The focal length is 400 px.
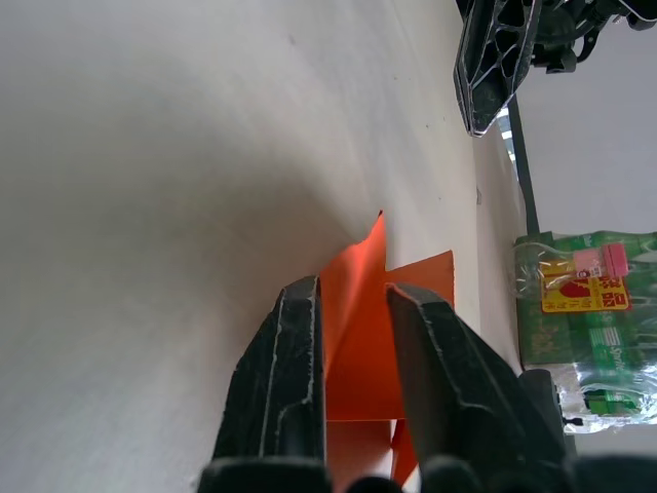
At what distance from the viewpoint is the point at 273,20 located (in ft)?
0.542

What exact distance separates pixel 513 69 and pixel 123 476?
16.4 cm

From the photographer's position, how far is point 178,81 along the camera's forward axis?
115 mm

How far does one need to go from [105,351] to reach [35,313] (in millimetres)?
15

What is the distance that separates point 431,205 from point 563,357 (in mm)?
263

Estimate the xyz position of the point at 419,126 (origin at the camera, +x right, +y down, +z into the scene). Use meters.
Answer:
(0.068, -0.088, 0.301)

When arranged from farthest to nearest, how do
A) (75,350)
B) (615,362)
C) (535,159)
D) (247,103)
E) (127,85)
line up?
(535,159)
(615,362)
(247,103)
(127,85)
(75,350)

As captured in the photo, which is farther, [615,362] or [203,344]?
[615,362]

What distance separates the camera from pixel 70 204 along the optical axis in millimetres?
84

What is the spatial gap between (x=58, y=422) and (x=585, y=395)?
0.472 m

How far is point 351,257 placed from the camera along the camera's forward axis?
15.8 cm

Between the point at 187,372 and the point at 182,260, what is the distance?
28mm

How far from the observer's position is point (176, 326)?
98 millimetres

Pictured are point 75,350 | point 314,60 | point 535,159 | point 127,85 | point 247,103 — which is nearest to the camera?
point 75,350

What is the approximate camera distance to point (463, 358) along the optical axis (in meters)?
0.067

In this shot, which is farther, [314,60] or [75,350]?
[314,60]

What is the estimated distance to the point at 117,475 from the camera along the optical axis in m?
0.080

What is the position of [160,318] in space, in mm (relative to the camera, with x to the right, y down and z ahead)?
(-40, 18, 95)

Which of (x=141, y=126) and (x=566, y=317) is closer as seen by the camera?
(x=141, y=126)

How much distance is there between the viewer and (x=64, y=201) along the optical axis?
8.3 cm

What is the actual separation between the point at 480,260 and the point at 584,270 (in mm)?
139

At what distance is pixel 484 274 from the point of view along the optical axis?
0.403 meters

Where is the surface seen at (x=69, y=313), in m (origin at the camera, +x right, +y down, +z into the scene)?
(-0.052, 0.014, 0.080)
